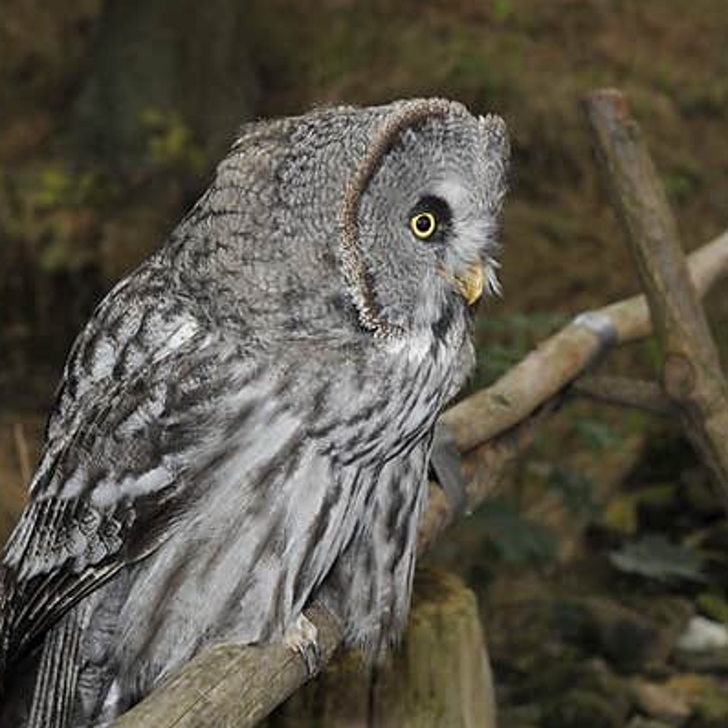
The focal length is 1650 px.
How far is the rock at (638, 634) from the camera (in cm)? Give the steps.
Endpoints: (591, 616), (689, 616)
Actual span ≈ 21.4 cm
Span in pixels = 689 - 591 = 98 px
Depth = focal length * actual span / span in pixels = 1650 * 21.4 / 98 = 360.3 cm
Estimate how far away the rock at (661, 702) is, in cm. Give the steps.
Endpoints: (630, 692), (692, 710)
Actual span ≈ 13.2 cm
Span in pixels = sqrt((692 - 630)^2 + (710 - 692)^2) = 65 px
Depth = focal length * actual span / span in pixels = 1650 * 13.2 / 65 = 335.1 cm
